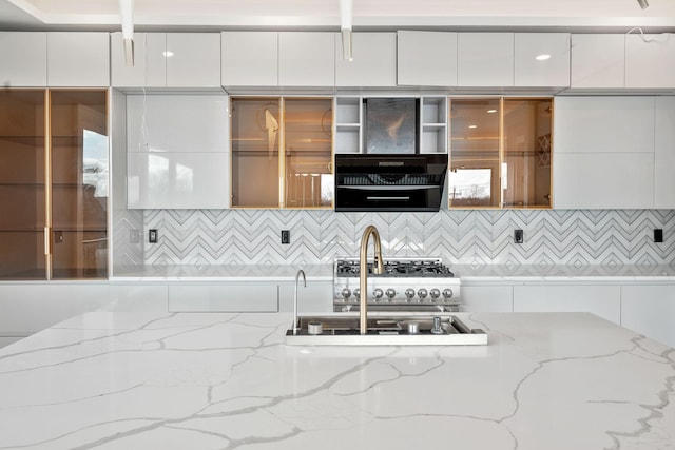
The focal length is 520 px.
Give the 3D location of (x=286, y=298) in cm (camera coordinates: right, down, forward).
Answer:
(-32, 46, 324)

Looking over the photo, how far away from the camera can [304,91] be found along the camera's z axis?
3432mm

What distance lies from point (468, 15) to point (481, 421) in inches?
122

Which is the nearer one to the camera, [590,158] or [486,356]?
[486,356]

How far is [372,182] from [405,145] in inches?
13.1

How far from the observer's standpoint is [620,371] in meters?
1.27

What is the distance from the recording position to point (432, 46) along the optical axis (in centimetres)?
330

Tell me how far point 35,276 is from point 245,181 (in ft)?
4.71

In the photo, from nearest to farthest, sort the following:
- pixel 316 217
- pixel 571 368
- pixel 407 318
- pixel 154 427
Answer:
pixel 154 427 < pixel 571 368 < pixel 407 318 < pixel 316 217

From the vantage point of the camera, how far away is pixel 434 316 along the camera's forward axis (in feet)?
5.65

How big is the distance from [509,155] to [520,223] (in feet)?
1.99

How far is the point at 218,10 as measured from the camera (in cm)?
349

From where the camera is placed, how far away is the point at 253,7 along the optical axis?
351 centimetres

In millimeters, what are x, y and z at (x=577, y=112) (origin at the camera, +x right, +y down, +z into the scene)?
(1613, -759, 3486)

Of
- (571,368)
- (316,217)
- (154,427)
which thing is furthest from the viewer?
(316,217)

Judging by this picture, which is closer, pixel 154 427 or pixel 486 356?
pixel 154 427

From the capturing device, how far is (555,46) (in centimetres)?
331

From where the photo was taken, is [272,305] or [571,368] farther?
[272,305]

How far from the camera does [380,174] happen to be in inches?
138

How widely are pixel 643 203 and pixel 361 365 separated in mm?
2974

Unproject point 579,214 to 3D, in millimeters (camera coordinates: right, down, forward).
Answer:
(1795, -78, 3846)

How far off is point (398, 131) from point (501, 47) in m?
0.83

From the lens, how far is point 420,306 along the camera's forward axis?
3.16 meters
